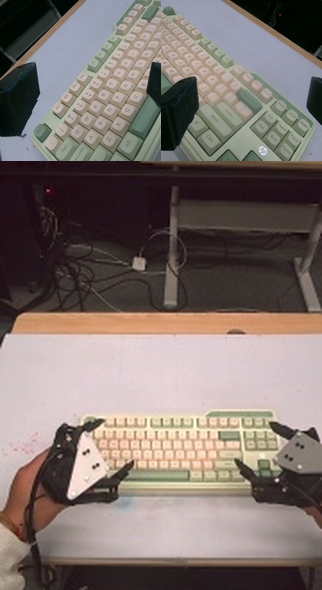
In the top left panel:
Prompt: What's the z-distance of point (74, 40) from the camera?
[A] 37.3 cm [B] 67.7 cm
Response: [A]

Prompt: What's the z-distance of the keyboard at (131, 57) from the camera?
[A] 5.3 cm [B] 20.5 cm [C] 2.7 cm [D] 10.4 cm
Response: [B]

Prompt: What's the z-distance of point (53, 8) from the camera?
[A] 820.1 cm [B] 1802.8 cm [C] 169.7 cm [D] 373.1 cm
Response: [C]

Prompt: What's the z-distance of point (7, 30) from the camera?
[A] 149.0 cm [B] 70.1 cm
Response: [A]

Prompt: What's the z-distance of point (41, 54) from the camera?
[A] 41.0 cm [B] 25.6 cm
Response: [A]

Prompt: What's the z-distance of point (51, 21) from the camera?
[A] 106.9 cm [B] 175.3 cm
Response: [B]

